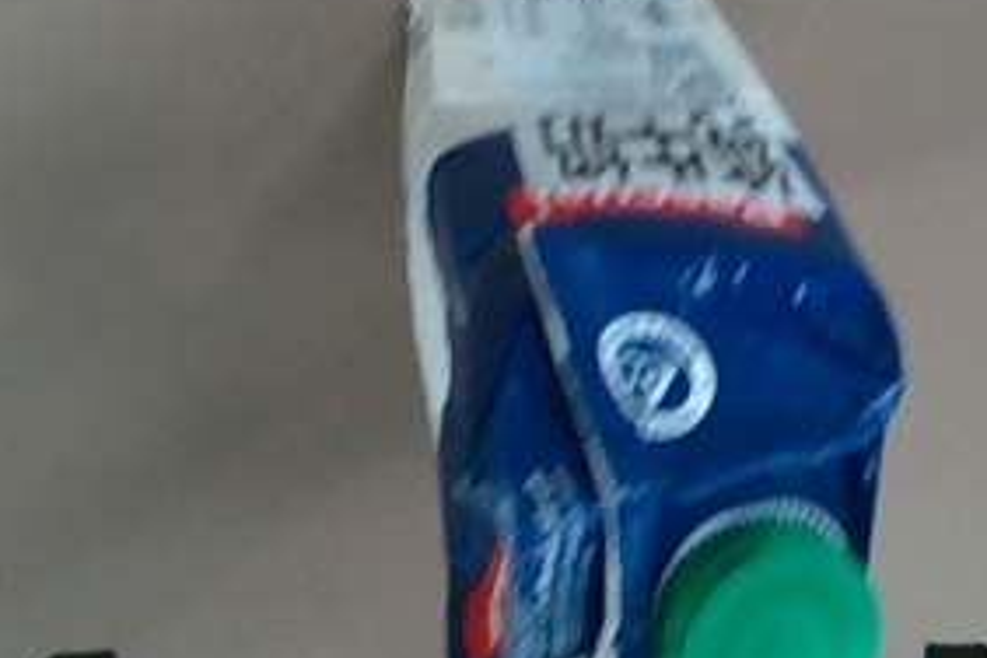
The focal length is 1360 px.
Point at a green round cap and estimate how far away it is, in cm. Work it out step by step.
Pixel: (764, 617)
Opposite edges: (656, 654), (876, 654)
Apparent size = 876 - 656 = 220 px
True size ≈ 3.2 cm
Distance from the camera = focal length · true size / apparent size = 1360 · 3.2 / 220 = 19.8 cm
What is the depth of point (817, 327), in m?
0.20
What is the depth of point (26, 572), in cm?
39.9
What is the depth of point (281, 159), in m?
0.36
